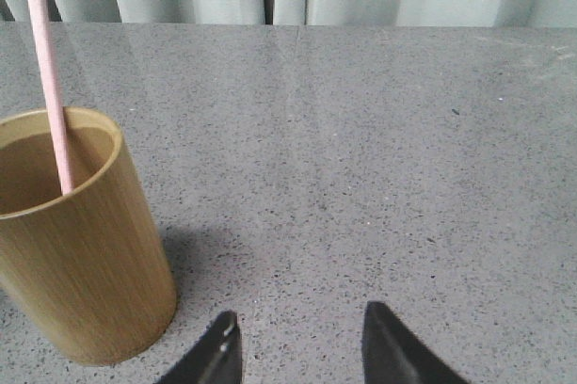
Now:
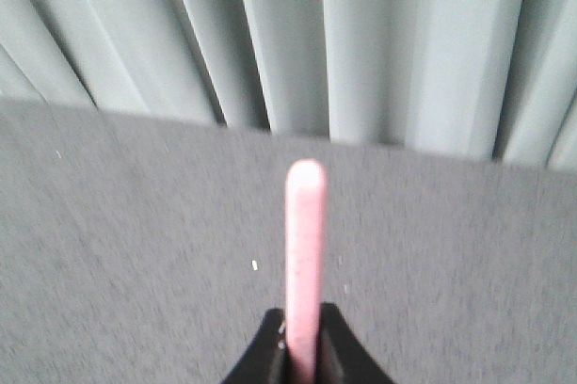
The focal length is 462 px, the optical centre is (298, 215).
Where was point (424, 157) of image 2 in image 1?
[207, 25]
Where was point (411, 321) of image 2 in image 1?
[189, 122]
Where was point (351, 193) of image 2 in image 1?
[140, 52]
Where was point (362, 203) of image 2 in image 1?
[150, 57]
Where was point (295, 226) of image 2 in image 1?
moved
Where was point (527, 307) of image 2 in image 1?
[283, 101]
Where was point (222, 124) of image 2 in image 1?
[11, 19]
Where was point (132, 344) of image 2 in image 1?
out of view
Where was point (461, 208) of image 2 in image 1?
[236, 52]
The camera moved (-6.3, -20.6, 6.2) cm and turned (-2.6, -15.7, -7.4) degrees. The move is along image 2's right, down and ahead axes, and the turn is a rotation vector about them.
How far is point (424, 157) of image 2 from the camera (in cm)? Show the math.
Match in image 1: (207, 25)
Lens distortion: small
Without the rotation = (207, 25) rotated by (2.6, 15.7, 7.4) degrees = (361, 0)
Parallax in y = 0 - 157 = -157 px
Pixels from centre = 0 - 215 = -215 px
Depth = (focal length * move down - pixels from centre * move ahead) / parallax = (462 * (-20.6) - (-215) * 6.2) / (-157) = (-9517.2 - (-1333)) / (-157) = -8184.2 / (-157) = 52.1 cm
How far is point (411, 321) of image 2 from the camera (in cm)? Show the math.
Match in image 1: (189, 122)
Lens distortion: small
Without the rotation = (189, 122) rotated by (2.6, 15.7, 7.4) degrees = (331, 97)
Parallax in y = 97 - 321 = -224 px
Pixels from centre = 97 - 215 = -118 px
Depth = (focal length * move down - pixels from centre * move ahead) / parallax = (462 * (-20.6) - (-118) * 6.2) / (-224) = (-9517.2 - (-731.6)) / (-224) = -8785.6 / (-224) = 39.2 cm
